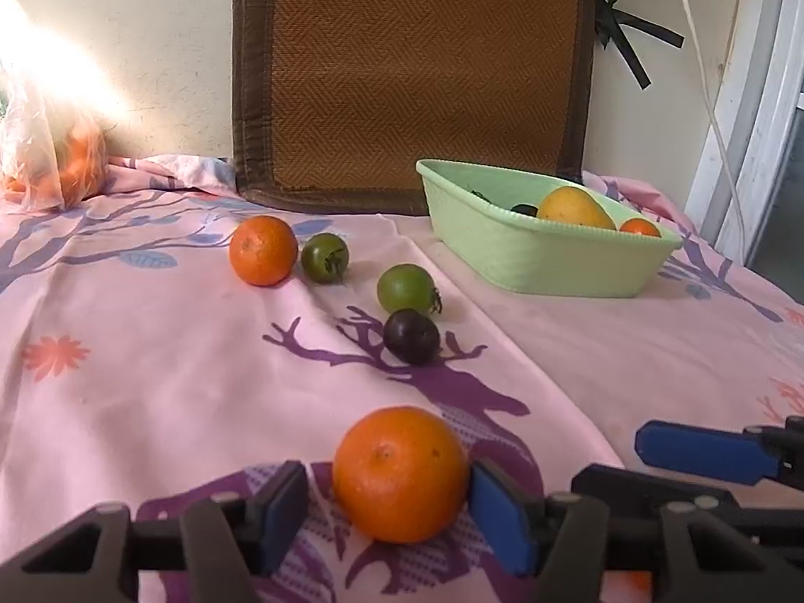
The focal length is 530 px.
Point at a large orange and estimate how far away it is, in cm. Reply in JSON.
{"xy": [400, 463], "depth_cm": 13.8}
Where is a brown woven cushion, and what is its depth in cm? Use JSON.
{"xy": [400, 30], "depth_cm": 44.5}
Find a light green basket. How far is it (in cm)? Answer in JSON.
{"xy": [517, 252], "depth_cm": 31.1}
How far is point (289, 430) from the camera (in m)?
0.19
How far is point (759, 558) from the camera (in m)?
0.07
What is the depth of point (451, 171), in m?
0.43
